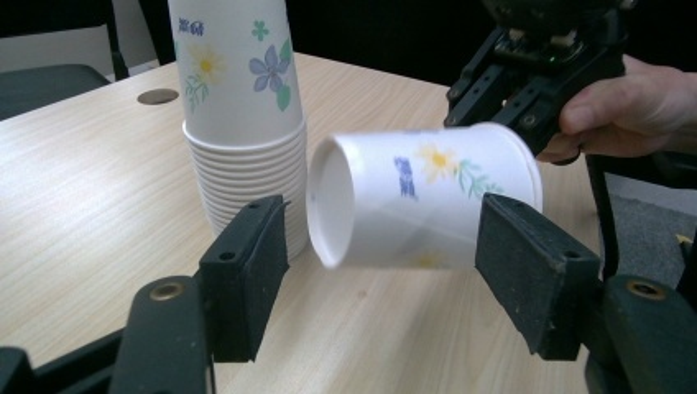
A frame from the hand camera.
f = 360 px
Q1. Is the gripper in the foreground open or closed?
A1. Open

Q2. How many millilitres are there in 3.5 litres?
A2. There are 3,500 millilitres in 3.5 litres.

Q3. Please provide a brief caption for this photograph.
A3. Floral paper cup beside a stack

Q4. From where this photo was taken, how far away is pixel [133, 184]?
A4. 32.1 cm

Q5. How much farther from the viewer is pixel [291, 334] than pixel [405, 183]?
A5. 7.2 cm

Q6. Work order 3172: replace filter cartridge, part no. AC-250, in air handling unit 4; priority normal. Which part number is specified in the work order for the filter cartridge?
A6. The specified part number is AC-250.

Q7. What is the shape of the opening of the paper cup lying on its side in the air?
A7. Round

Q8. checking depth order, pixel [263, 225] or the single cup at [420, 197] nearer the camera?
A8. pixel [263, 225]

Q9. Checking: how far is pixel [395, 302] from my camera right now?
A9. 24.0 cm

